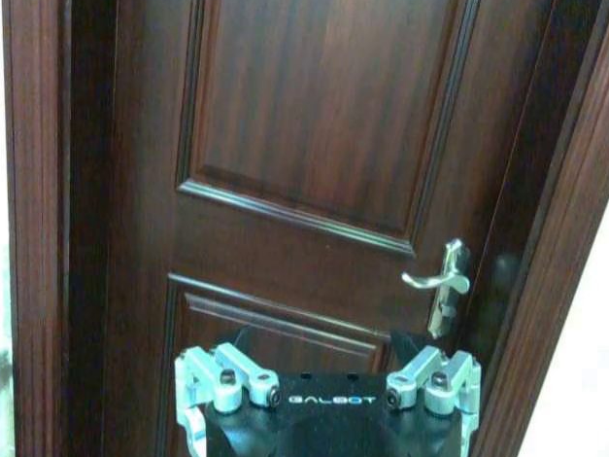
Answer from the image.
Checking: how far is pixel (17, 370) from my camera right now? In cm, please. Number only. 53.8
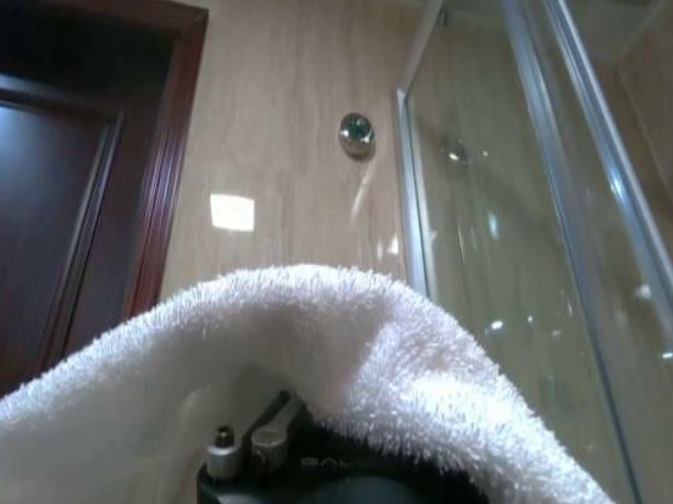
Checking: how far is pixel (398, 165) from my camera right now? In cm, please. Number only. 99.2
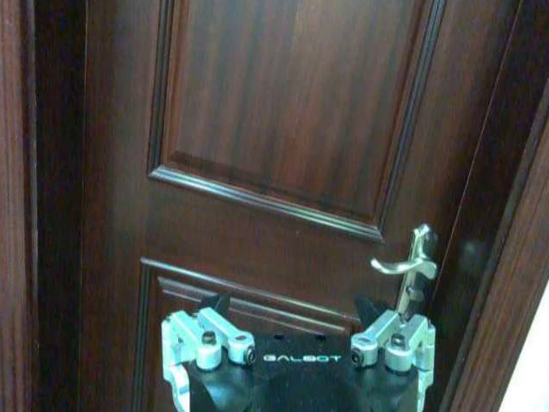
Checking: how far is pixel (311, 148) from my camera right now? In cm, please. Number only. 51.0
